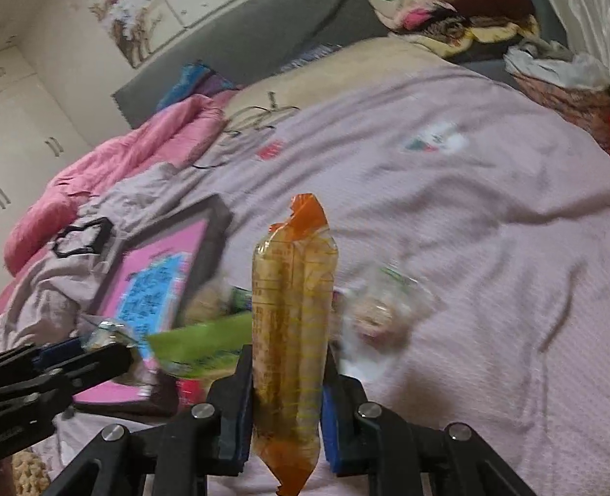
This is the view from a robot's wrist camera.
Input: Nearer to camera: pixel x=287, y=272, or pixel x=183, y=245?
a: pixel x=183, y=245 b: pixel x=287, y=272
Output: b
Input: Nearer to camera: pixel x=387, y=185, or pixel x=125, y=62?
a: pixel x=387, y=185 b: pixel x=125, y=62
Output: a
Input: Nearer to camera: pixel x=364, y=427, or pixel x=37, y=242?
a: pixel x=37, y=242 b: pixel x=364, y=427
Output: b
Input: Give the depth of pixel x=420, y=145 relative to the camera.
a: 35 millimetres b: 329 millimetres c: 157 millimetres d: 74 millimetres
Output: b
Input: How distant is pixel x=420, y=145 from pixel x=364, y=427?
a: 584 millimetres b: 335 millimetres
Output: b
